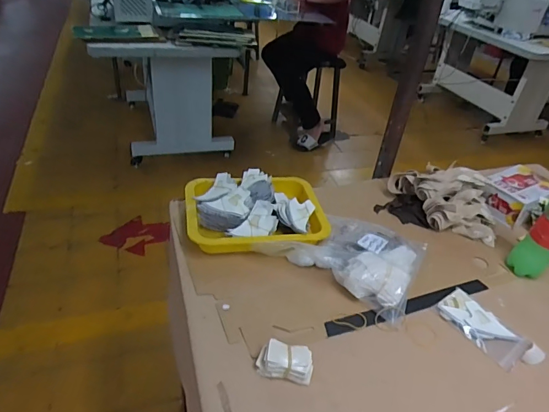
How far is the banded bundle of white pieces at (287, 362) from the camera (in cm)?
53.9
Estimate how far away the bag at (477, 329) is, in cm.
62.2
